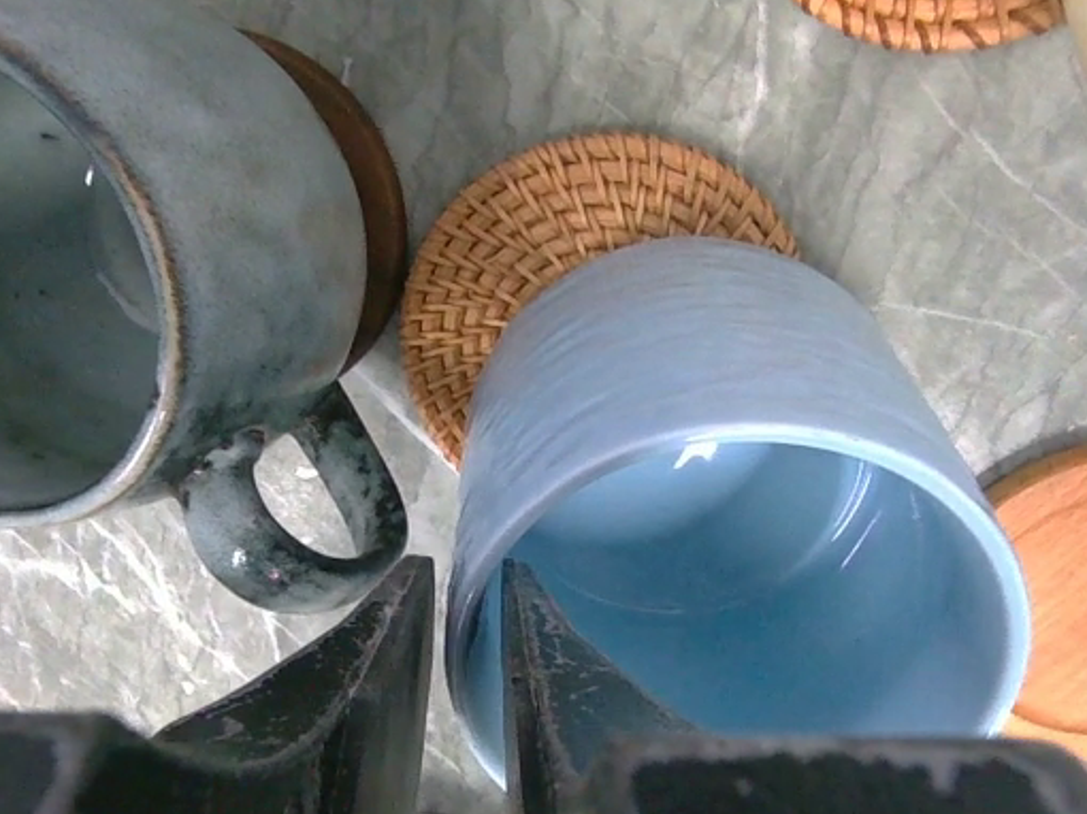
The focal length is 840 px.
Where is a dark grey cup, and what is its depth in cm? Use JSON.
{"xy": [92, 233], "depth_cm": 20.2}
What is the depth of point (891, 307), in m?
0.191
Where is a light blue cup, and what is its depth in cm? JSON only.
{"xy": [704, 552], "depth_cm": 21.1}
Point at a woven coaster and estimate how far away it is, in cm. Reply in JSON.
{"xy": [580, 199], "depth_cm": 19.0}
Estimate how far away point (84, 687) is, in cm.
28.2
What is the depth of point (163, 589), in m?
0.260
